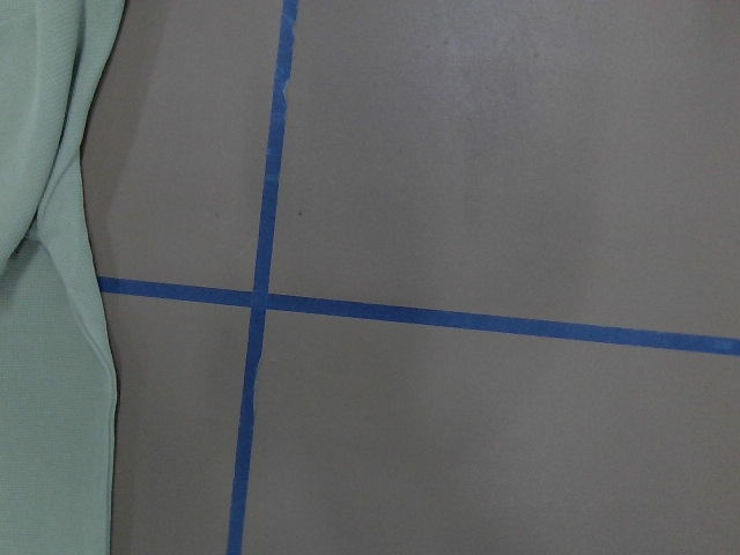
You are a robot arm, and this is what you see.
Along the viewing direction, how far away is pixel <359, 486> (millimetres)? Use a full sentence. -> The picture puts pixel <359, 486> at a depth of 335 millimetres.
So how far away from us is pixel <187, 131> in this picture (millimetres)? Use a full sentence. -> Looking through the camera, pixel <187, 131> is about 346 millimetres away.
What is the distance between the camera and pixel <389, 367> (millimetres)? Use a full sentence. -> Measured from the camera, pixel <389, 367> is 334 millimetres away.
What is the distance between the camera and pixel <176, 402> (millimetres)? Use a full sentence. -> The depth at pixel <176, 402> is 345 millimetres.
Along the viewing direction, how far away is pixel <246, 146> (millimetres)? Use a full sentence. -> Along the camera's viewing axis, pixel <246, 146> is 343 millimetres out.
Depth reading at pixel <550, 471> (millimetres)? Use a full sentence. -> The camera is separated from pixel <550, 471> by 326 millimetres.
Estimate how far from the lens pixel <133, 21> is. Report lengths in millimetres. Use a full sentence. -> Seen from the camera, pixel <133, 21> lies at a depth of 349 millimetres.
